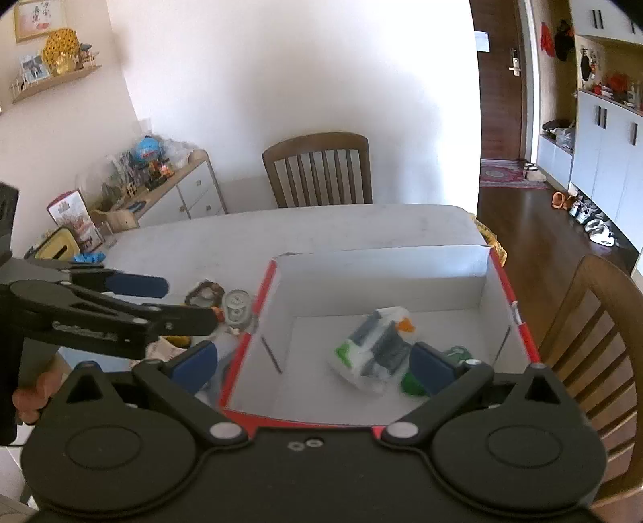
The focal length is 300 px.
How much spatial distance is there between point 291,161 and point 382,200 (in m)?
0.467

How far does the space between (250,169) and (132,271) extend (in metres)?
0.880

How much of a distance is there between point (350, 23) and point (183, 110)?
864mm

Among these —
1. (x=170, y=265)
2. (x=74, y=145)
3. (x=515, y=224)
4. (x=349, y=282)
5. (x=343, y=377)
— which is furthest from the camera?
(x=515, y=224)

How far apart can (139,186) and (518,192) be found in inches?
106.96

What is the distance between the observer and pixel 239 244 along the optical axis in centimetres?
63.9

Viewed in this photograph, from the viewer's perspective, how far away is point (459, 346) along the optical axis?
31.5cm

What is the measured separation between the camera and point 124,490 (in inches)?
1.29

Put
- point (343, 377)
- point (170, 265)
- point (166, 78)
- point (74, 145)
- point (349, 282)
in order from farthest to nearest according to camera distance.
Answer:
1. point (166, 78)
2. point (74, 145)
3. point (170, 265)
4. point (349, 282)
5. point (343, 377)

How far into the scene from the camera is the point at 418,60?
0.917 metres

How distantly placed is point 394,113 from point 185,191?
95.1 centimetres

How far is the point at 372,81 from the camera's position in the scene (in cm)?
102.0

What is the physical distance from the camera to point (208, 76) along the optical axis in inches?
42.09

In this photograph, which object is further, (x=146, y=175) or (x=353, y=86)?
(x=146, y=175)

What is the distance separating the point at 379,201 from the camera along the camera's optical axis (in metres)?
1.381

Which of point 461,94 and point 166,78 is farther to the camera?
point 166,78

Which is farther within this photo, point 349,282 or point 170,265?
point 170,265

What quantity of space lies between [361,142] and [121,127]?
3.824 feet

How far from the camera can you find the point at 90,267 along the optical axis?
19.2 cm

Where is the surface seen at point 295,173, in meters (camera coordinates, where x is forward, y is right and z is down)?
(1.284, -0.091, -0.446)

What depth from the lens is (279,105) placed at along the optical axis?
114.2cm

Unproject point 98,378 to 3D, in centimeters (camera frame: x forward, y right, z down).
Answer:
(6.5, -6.2, 3.0)

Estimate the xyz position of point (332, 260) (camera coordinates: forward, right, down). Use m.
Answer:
(0.368, 0.021, -0.016)
